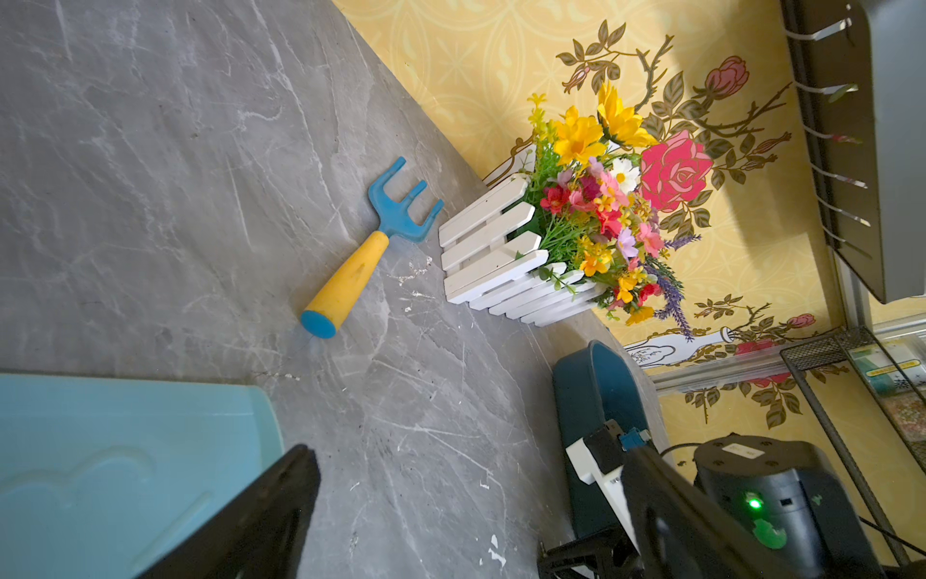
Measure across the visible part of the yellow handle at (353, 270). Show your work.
True size ≈ 9.9 cm
Edge pixels: (312, 333), (380, 231)
Size in pixels = sqrt((380 - 312)^2 + (333 - 231)^2) = 123 px
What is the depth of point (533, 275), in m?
0.315
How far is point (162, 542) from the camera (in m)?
0.140
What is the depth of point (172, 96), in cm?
21.2
